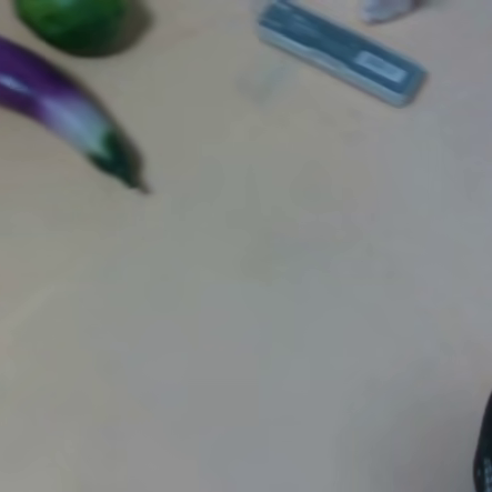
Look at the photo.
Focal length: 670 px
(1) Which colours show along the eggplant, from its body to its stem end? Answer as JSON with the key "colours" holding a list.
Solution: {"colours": ["purple", "white", "green"]}
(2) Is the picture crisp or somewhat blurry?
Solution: The picture is somewhat blurry, with soft edges and little fine detail.
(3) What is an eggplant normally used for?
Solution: Cooking and eating
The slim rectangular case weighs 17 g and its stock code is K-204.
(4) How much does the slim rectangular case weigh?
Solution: The slim rectangular case weighs 17 g.
(5) can u tell if the eggplant @ (33, 93) is left or right of gripper
Tell me briefly.
Solution: Left for the eggplant @ (33, 93).
(6) Required end-effector translation to the case @ (342, 53)? Round it. Answer in a sentence.
Solution: I'd say 4 in right, 1 in up and 16 in forward.
